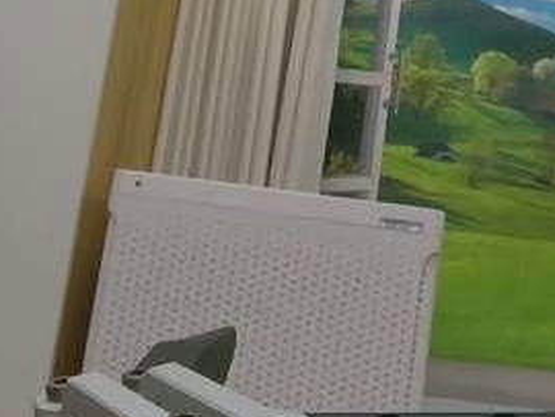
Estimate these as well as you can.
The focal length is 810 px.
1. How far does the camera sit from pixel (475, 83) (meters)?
approx. 1.831 m
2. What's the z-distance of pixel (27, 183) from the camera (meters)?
approx. 1.443 m
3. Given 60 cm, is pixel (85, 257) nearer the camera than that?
no
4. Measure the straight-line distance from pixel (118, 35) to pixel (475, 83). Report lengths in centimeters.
approx. 82.4 cm
